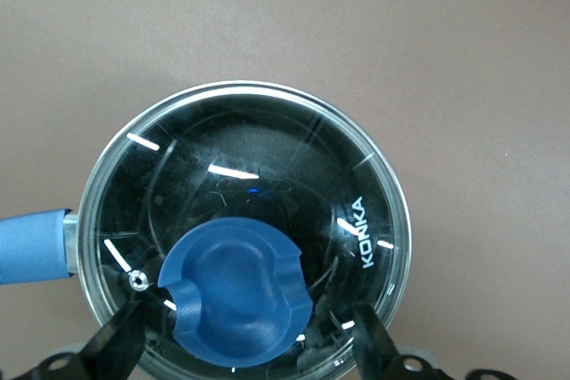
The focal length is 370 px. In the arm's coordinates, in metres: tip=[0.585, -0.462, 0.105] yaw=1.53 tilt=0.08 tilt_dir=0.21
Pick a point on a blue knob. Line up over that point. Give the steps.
Blue knob: pixel (237, 296)
Where the gripper would land: (249, 311)
Offset right in the picture ≈ -0.005 m
Offset up in the picture ≈ 0.014 m
Picture right, in the arm's axes = (cos(yaw), sin(yaw)) = (cos(1.53), sin(1.53)) = (0.041, 0.999)
Picture up, in the arm's axes = (-sin(yaw), cos(yaw)) = (-0.999, 0.041)
Move = offset right × picture right + offset up × picture up = -0.005 × (0.041, 0.999) + 0.014 × (-0.999, 0.041) = (-0.014, -0.004) m
New position = tip + move = (0.585, -0.462) + (-0.014, -0.004) = (0.571, -0.466) m
Length of the move = √((-0.014)² + (-0.004)²) = 0.015 m
Lined up already (within 0.02 m)? 0.015 < 0.02, so yes
